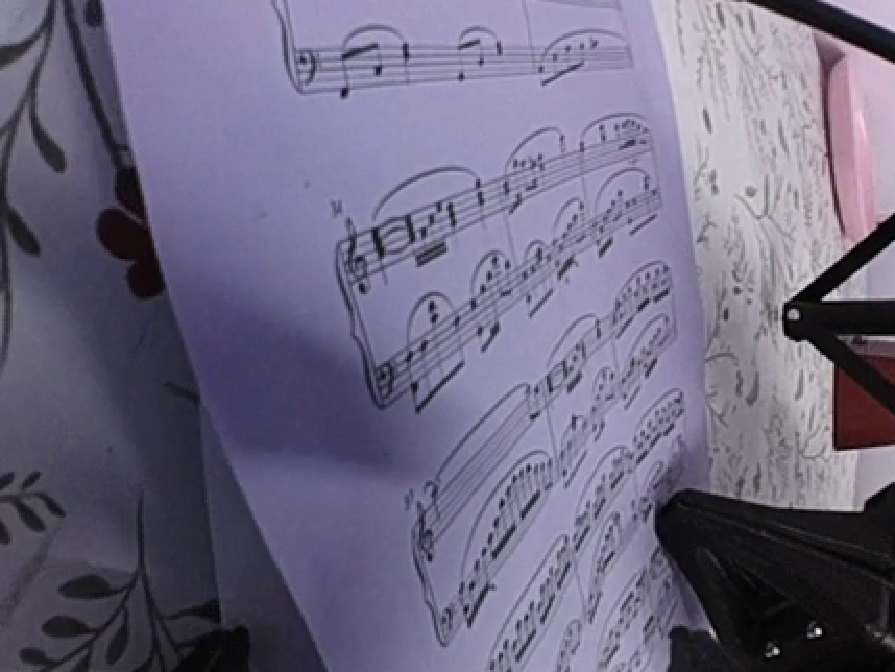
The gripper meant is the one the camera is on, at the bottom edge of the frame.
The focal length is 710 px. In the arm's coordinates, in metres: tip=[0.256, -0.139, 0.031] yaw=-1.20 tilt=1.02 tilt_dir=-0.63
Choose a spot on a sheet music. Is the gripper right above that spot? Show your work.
Sheet music: pixel (382, 21)
Going straight down, the gripper lands at: (350, 632)
Error right in the picture ~ 0.012 m
Error up in the picture ~ 0.105 m
Picture right, in the arm's axes = (cos(yaw), sin(yaw)) = (cos(-1.20), sin(-1.20)) = (0.362, -0.932)
Picture up, in the arm's axes = (-sin(yaw), cos(yaw)) = (0.932, 0.362)
Move = error right * picture right + error up * picture up = 0.012 * (0.362, -0.932) + 0.105 * (0.932, 0.362) = (0.102, 0.027) m
New position = tip + move = (0.256, -0.139) + (0.102, 0.027) = (0.358, -0.112) m
Length of the move = sqrt(0.102**2 + 0.027**2) = 0.106 m
Lined up (within 0.02 m)? 0.106 >= 0.02, so no
